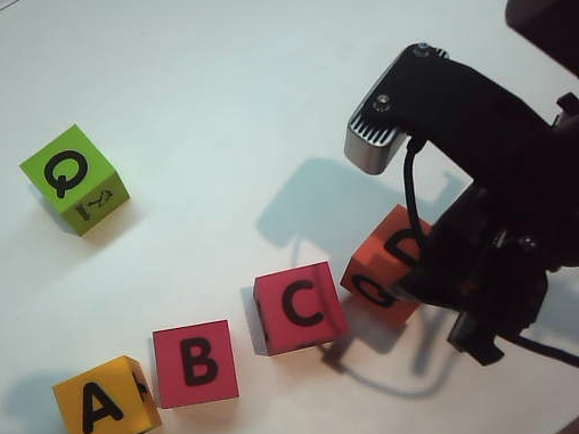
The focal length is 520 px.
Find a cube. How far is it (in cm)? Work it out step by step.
Location: (296, 300)
Edge pixels: (260, 317), (337, 298)
Apparent size = √((337 − 260)² + (317 − 298)²) = 79 px
True size ≈ 5.3 cm
Depth = focal length × true size / apparent size = 520 × 5.3 / 79 = 34.9 cm
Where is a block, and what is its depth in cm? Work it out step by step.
Location: (71, 172)
Edge pixels: (47, 144), (106, 215)
Apparent size = √((106 − 47)² + (215 − 144)²) = 92 px
True size ≈ 6.8 cm
Depth = focal length × true size / apparent size = 520 × 6.8 / 92 = 38.4 cm
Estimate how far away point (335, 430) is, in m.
0.371
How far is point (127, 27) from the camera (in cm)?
46.5
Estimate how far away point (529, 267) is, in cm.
23.4
